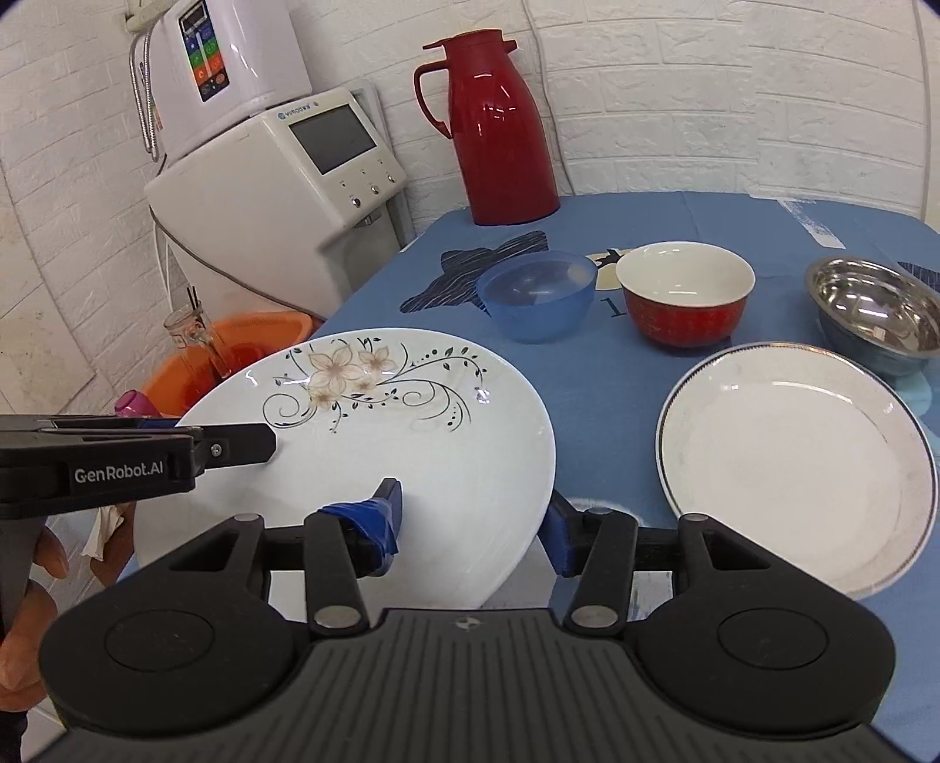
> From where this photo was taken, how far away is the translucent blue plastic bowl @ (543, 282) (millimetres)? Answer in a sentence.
The depth of the translucent blue plastic bowl @ (543, 282) is 394 millimetres.
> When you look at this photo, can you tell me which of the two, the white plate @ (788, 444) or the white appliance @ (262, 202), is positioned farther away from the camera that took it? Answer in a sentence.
Looking at the white plate @ (788, 444) and the white appliance @ (262, 202), the one further back is the white appliance.
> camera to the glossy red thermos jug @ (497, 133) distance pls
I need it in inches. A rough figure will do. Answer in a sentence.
Measured from the camera, the glossy red thermos jug @ (497, 133) is 21 inches away.
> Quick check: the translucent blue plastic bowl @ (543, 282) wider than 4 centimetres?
yep
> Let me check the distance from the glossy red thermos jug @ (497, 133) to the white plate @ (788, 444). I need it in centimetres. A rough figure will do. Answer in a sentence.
The distance from the glossy red thermos jug @ (497, 133) to the white plate @ (788, 444) is 53 centimetres.
